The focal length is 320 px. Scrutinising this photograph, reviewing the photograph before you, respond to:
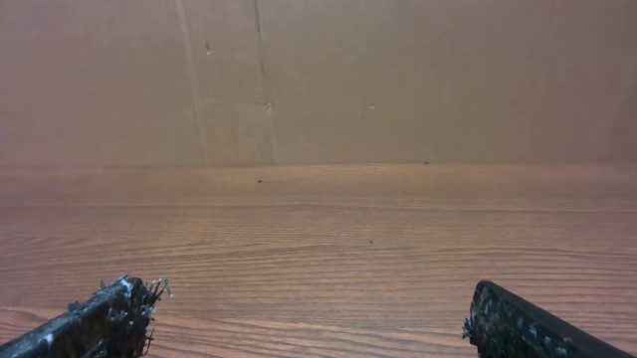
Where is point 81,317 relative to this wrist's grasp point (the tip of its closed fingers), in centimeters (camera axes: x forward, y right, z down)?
(-2.8, -4.9, -0.6)

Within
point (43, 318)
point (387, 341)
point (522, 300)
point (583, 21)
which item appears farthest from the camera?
point (583, 21)

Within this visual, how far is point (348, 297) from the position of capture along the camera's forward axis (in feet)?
1.08

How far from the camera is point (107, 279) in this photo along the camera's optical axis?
14.83 inches

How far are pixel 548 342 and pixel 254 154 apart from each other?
61.4 centimetres

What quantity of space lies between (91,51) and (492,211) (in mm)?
747

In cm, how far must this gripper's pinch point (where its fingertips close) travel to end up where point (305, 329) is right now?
22.9

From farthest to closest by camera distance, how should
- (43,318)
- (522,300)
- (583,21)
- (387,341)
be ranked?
1. (583,21)
2. (43,318)
3. (387,341)
4. (522,300)

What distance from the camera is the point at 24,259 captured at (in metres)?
0.42

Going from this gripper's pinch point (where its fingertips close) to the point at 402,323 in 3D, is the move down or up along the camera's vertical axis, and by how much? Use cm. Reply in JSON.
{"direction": "down", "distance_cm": 10.0}

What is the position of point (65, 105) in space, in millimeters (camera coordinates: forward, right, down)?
(656, -514, -147)

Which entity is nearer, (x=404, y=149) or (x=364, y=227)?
(x=364, y=227)

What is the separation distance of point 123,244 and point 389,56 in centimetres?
50.1

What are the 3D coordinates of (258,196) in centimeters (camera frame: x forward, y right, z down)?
(53.6, -9.5, 3.2)

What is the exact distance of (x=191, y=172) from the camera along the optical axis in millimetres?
647

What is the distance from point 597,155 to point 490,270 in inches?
16.23

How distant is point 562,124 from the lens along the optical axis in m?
0.56

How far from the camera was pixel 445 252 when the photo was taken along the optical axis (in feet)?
1.25

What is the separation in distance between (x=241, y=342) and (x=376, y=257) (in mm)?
175

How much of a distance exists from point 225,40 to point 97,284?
1.407 ft

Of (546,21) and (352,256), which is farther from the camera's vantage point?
(546,21)

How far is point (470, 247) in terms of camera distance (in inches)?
15.16

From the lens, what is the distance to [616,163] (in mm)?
554

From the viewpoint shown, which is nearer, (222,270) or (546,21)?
(222,270)

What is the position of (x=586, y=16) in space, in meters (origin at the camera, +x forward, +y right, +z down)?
(0.491, 0.416, -0.247)

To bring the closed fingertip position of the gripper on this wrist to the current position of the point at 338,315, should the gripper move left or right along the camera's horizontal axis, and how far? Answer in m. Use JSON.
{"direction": "right", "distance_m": 0.023}

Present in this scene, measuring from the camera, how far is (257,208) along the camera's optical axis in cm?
50.2
